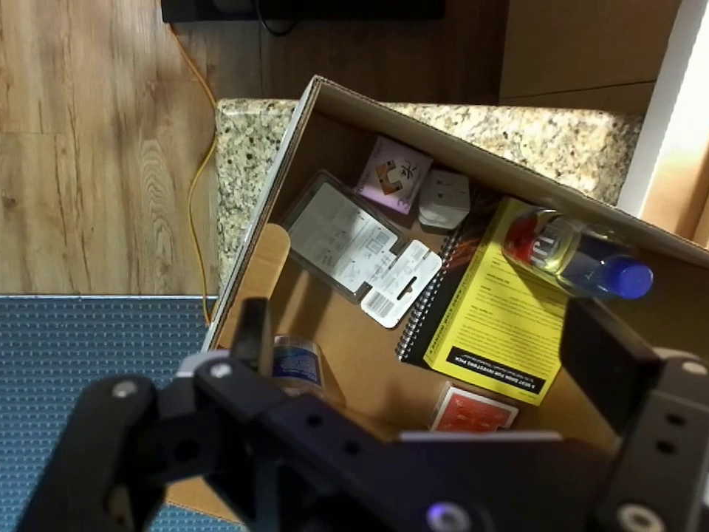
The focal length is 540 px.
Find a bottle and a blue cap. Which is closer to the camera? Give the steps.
Bottle: at (566, 250), depth ~ 46.9 cm
Blue cap: at (628, 275), depth ~ 40.9 cm
Compare the depths: 40.9 < 46.9
Closer to the camera: blue cap
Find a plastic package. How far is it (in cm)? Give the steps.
Location: (346, 242)
Edge pixels: (295, 203), (383, 272)
Size in the image = sqrt((383 - 295)**2 + (272 - 203)**2) = 112 px
Real size ~ 12.5 cm
Depth = focal length * real size / size in the image = 540 * 12.5 / 112 = 60.3 cm
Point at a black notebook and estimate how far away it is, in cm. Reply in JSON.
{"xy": [458, 248], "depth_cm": 61.6}
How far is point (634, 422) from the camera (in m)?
0.09
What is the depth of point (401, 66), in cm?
139.5
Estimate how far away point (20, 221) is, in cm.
146.4
